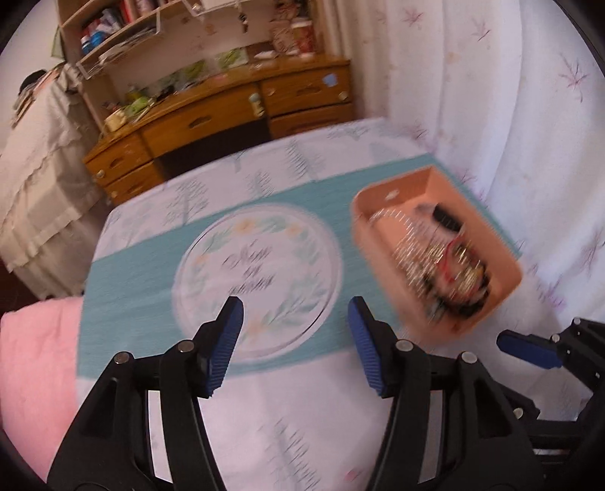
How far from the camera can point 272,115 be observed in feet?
2.57

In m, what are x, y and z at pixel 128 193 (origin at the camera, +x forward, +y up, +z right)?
(0.860, 0.203, -0.779)

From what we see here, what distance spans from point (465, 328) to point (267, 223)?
10.34 inches

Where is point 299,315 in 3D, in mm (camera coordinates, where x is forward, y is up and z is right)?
(217, -76, 3)

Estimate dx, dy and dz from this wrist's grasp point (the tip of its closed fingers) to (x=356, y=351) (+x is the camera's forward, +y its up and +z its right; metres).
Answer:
(0.055, -0.067, 0.054)

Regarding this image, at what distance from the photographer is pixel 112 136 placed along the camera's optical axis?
70.0cm

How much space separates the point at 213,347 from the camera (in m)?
0.08

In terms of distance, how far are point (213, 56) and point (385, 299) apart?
1384mm

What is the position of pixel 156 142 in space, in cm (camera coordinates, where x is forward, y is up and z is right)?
(74.4, 37.3, -55.3)

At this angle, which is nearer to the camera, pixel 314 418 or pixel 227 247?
pixel 314 418

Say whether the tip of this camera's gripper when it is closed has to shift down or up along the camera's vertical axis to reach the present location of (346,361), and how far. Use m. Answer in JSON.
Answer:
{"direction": "down", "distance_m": 0.075}

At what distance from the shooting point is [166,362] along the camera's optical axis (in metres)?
0.06

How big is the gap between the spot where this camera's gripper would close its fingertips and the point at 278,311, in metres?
0.10

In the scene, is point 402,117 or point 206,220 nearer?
point 206,220

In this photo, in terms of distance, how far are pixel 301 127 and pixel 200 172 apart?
56.6 cm

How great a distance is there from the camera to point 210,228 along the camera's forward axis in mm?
314

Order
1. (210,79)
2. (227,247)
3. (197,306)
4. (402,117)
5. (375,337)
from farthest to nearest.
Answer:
(210,79)
(402,117)
(227,247)
(197,306)
(375,337)

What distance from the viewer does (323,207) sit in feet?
0.98

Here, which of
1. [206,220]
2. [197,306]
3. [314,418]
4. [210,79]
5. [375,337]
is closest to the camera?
[375,337]

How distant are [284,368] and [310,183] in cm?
24.9

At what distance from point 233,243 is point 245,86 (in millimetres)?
671

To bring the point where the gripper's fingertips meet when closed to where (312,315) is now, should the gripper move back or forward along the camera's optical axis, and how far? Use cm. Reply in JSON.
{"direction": "forward", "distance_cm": 8.4}

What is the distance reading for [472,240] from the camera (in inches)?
8.41

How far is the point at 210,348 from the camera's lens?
0.08 metres

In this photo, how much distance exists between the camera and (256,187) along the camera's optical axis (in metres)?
0.35

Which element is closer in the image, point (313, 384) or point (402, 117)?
point (313, 384)

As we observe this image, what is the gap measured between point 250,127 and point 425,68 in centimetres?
64.5
